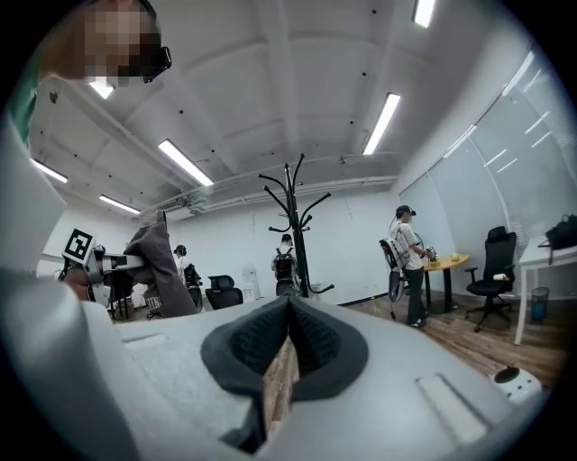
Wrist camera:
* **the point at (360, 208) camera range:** 10.8 ft
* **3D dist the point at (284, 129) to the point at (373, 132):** 5.9 ft
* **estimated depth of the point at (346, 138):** 9.2 ft
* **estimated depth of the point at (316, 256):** 10.3 ft
